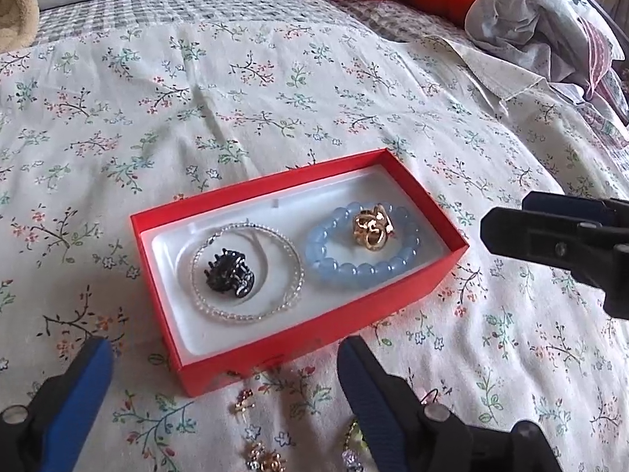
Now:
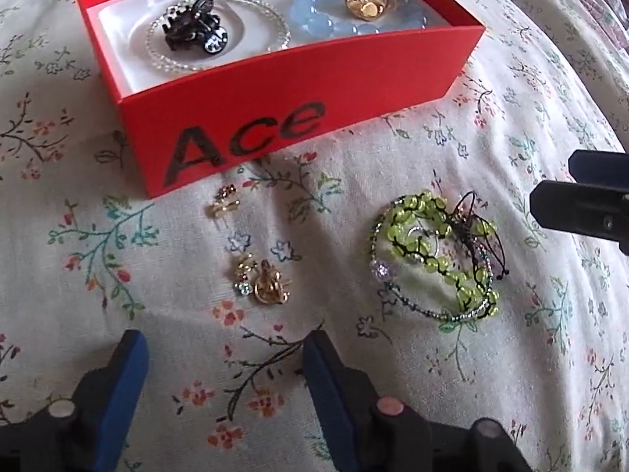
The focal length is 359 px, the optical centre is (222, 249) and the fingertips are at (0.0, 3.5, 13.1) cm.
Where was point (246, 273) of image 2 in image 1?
[256, 456]
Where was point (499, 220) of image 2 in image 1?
[459, 404]
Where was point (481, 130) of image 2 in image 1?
[460, 319]
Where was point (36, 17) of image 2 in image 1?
[87, 190]
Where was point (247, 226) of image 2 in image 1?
[258, 420]
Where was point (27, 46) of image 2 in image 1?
[83, 232]
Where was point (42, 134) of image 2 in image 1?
[103, 329]
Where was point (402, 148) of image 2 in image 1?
[384, 354]
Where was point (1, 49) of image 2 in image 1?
[57, 220]
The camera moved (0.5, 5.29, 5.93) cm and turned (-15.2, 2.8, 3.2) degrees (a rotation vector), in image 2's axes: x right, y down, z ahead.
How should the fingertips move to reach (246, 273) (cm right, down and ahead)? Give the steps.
Same point in image 1: (256, 456)
Lens distortion: too large to triangulate
Depth ≈ 13.5 cm
Right of the camera = (x - centre x) * depth / focal length = (246 - 222) * 13.5 / 359 = 0.9 cm
Down from the camera = (y - centre y) * depth / focal length = (273 - 249) * 13.5 / 359 = 0.9 cm
Offset = (right, down, depth) - fingertips = (0.9, 0.9, 13.5) - (0.0, 3.5, 13.1) = (0.9, -2.6, 0.4) cm
Between the fingers? no
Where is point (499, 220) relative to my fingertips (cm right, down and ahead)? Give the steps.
Same point in image 1: (459, 404)
Lens distortion: large, but it has little effect on this depth
Without the rotation = (459, 404) rotated by (15.2, -2.8, -3.2) degrees = (425, 286)
Disparity in x = 425 - 499 = -74 px
Pixels from centre = 425 - 222 = 203 px
Depth = (focal length * move right - pixels from centre * move ahead) / disparity = (359 * 0.5 - 203 * 5.93) / (-74) = (179.5 - 1203.79) / (-74) = -1024.29 / (-74) = 13.8 cm
Right of the camera ≈ 13.7 cm
Down from the camera ≈ -1.5 cm
Offset = (right, down, depth) - fingertips = (13.7, -1.5, 13.8) - (0.0, 3.5, 13.1) = (13.7, -5.0, 0.7) cm
Between the fingers? no
